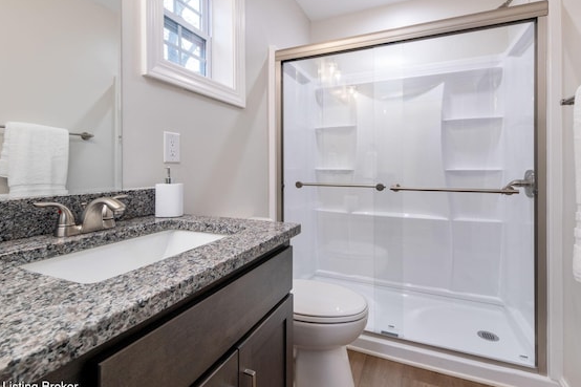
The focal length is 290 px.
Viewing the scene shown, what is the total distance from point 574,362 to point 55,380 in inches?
69.8

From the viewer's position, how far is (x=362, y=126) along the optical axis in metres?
2.17

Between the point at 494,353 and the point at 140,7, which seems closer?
the point at 140,7

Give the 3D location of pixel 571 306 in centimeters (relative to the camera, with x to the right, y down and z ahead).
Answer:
(121, 48, 125)

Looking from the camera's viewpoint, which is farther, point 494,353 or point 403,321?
point 403,321

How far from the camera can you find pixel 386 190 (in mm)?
2029

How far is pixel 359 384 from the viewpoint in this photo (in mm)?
1427

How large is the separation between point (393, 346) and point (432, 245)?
33.0 inches

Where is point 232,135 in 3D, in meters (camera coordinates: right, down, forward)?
(-0.31, -0.31, 1.57)

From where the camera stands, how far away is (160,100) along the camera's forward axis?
114 cm

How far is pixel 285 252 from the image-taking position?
0.85 meters

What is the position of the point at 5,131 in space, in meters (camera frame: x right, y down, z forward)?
(-0.70, -0.15, 0.72)

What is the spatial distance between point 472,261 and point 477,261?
0.10 ft

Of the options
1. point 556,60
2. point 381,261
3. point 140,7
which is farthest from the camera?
point 381,261

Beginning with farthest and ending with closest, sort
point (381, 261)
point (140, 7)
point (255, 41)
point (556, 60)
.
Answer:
point (381, 261)
point (255, 41)
point (556, 60)
point (140, 7)

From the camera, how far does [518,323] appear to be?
5.39 feet

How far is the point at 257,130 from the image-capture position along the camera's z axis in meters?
1.82

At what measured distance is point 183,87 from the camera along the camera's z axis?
4.04 ft

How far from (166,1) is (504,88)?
203 cm

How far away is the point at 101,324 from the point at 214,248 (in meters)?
0.32

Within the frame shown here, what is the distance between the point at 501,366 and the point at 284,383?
1.21 metres

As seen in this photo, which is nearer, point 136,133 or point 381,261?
point 136,133

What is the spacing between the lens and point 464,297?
202 centimetres
